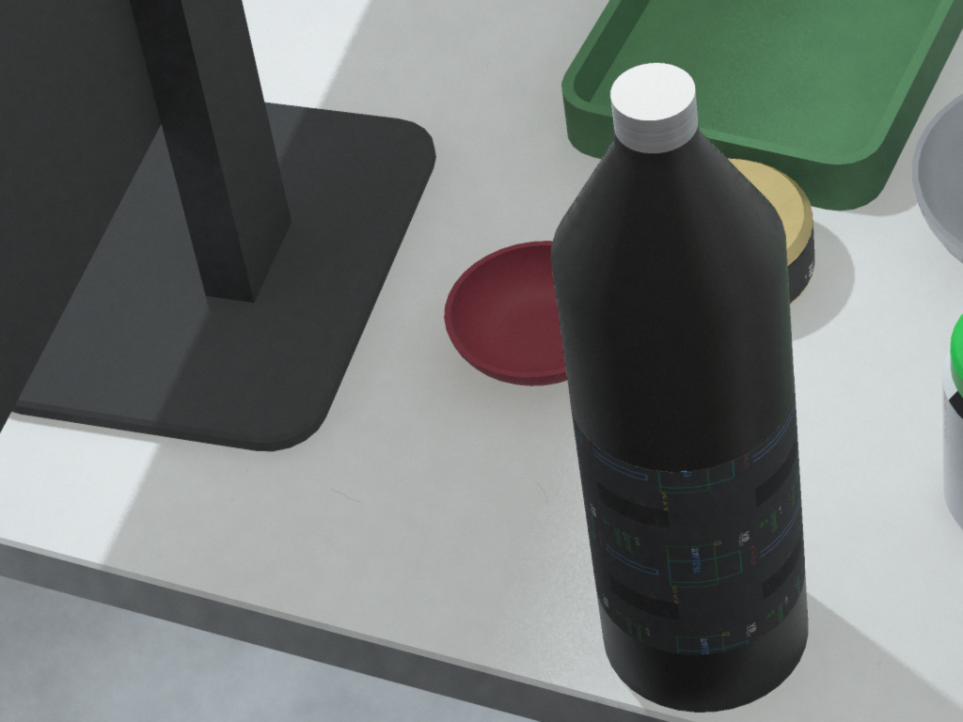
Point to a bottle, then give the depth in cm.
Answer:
(684, 407), 114.4 cm

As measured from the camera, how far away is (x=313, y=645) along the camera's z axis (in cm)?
135.3

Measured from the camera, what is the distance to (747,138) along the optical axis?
1.47m

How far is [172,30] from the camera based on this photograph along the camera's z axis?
1342 mm

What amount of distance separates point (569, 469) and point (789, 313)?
0.805 ft

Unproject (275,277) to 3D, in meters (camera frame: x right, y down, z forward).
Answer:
(-0.099, -0.040, 1.474)

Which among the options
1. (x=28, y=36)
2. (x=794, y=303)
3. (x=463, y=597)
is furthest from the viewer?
(x=794, y=303)

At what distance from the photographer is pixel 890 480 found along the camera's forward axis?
1.36m

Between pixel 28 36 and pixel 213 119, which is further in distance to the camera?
pixel 213 119

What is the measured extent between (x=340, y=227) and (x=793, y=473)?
355 millimetres

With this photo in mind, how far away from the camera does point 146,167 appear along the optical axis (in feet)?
5.04

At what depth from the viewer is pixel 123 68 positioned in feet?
4.41

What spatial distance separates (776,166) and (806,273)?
6.5 cm

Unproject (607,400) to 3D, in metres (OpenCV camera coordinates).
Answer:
(0.047, 0.015, 1.156)

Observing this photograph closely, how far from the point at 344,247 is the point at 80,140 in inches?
8.10

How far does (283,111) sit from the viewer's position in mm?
1554

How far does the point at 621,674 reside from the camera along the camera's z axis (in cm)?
129.7

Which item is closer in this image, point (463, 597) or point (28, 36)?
point (28, 36)
